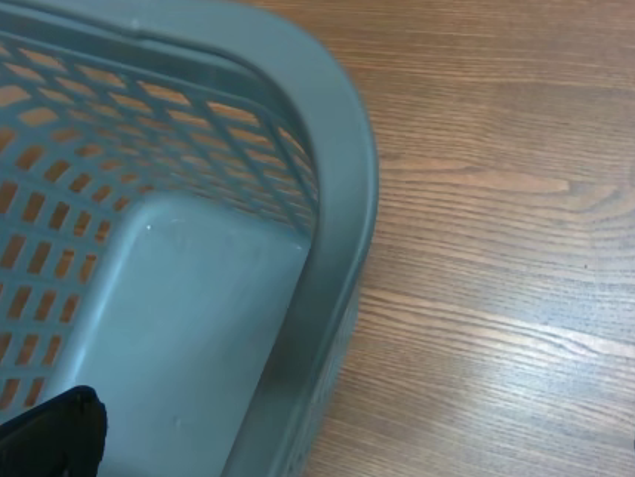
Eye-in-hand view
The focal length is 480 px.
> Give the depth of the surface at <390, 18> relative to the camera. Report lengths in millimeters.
The camera is 465 mm from the surface at <390, 18>.
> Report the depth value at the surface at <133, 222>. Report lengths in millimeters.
About 460 mm from the camera.
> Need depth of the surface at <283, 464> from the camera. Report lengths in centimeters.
The surface at <283, 464> sits about 13.5 cm away.
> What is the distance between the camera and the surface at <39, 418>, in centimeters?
Approximately 8.2 cm.
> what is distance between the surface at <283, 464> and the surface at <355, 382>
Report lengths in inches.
Around 10.9 in.
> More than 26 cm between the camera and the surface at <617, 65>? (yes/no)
yes
